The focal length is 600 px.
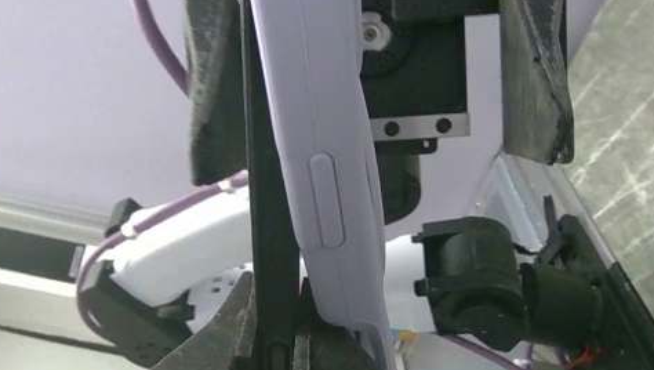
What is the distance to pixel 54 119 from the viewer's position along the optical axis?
717 mm

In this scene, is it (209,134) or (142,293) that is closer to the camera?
(209,134)

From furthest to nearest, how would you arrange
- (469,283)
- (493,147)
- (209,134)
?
(493,147) → (469,283) → (209,134)

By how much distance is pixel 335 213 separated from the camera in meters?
0.10

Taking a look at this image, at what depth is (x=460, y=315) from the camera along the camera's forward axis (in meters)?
0.43

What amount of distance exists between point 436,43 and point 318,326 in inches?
6.28

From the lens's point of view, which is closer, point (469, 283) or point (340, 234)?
point (340, 234)

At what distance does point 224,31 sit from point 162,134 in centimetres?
56.1

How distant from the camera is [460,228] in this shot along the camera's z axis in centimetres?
46.0

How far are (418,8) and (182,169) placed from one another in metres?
0.57

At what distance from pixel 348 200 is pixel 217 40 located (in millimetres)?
110

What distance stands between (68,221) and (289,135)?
75.8 centimetres

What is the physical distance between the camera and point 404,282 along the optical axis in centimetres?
44.6

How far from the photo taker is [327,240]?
101mm

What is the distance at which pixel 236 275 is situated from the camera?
466 mm

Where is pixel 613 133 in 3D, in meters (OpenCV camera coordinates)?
(0.250, -0.045, 0.531)

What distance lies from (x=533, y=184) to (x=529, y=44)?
50.0 cm

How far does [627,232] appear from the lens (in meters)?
0.48

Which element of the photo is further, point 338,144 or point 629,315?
point 629,315

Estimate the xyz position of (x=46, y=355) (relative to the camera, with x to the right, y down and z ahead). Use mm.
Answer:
(-1569, 952, 3248)

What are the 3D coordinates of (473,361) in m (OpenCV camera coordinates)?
(0.168, 0.202, 0.681)

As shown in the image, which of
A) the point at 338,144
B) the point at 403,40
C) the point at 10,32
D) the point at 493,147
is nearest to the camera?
the point at 338,144

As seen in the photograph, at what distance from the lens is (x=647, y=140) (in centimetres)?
48.1
